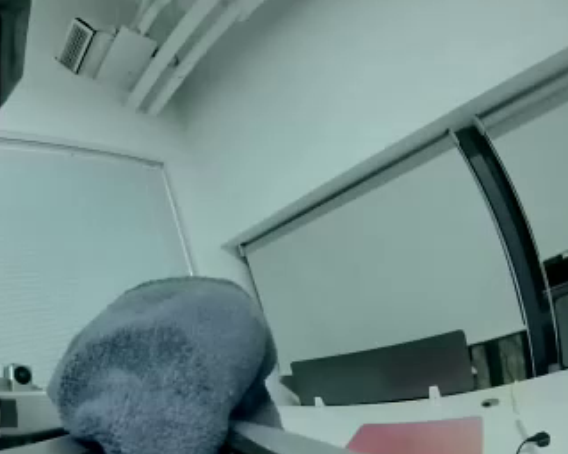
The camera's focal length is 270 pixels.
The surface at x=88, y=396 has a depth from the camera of 0.06 metres.
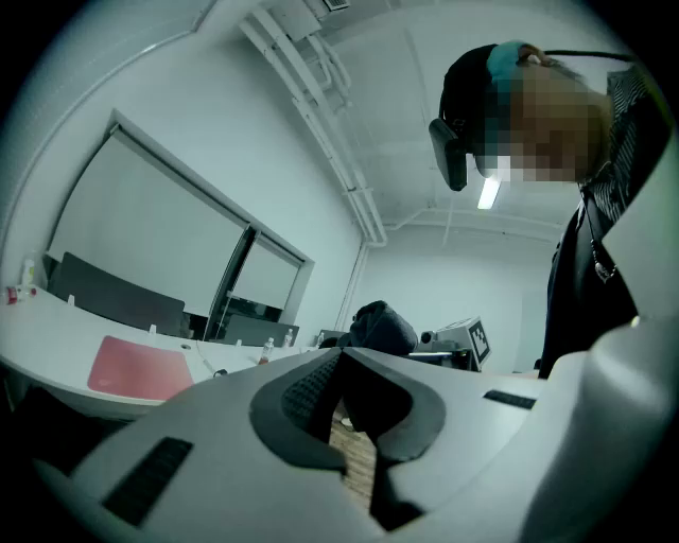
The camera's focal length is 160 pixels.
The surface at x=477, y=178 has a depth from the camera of 1.58 metres.
